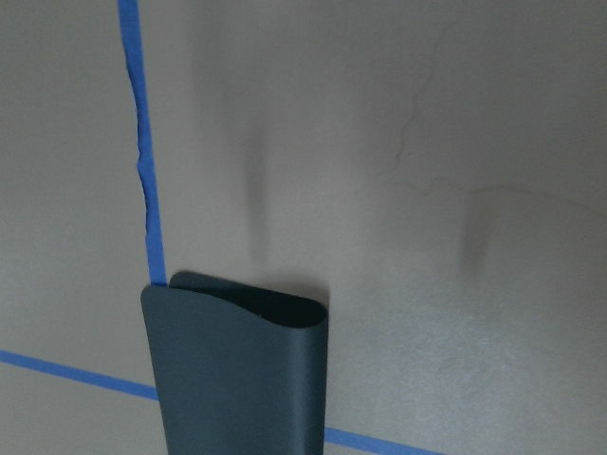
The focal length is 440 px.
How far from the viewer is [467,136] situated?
160 mm

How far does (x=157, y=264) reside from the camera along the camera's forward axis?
0.229 meters

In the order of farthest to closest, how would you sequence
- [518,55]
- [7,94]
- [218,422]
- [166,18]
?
[218,422] > [7,94] > [166,18] > [518,55]

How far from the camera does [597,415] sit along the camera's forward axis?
190mm

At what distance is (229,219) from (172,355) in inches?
3.67

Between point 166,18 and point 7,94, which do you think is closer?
point 166,18

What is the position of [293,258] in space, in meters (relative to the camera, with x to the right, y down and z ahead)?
(-0.005, 0.015, 0.204)

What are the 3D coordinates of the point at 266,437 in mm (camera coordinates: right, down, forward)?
(-20, 117, 241)

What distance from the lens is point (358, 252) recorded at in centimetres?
19.4

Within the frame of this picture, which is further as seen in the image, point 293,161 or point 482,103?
point 293,161

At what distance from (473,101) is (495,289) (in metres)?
0.078

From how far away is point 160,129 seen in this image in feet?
0.651

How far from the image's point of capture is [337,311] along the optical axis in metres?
0.208

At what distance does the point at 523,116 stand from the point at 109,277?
217 mm

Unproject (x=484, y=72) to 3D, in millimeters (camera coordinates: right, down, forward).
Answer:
(62, -53, 151)

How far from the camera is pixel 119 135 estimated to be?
0.204 m

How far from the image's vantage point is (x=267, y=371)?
0.224 meters

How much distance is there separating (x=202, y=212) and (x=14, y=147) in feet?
0.349

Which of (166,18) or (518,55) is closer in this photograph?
(518,55)

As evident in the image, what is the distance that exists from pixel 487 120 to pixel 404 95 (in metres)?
0.031

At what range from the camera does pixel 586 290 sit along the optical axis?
0.171 meters

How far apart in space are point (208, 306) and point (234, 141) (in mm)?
86

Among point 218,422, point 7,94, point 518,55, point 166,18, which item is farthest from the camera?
point 218,422
